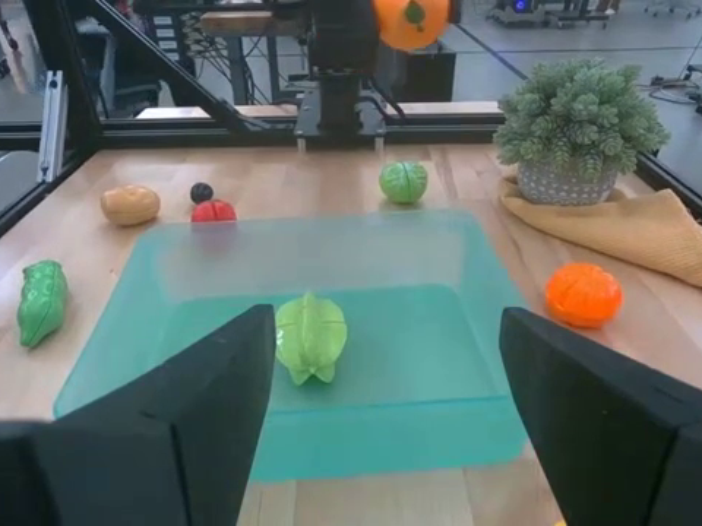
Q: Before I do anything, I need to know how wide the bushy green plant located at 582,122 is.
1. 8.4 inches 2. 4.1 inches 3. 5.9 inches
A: 2.
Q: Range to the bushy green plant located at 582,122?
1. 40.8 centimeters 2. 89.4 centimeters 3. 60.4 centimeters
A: 1.
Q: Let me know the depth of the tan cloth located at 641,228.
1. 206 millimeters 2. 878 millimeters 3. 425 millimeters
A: 3.
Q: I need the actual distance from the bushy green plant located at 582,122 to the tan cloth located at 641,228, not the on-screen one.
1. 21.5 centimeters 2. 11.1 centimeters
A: 2.
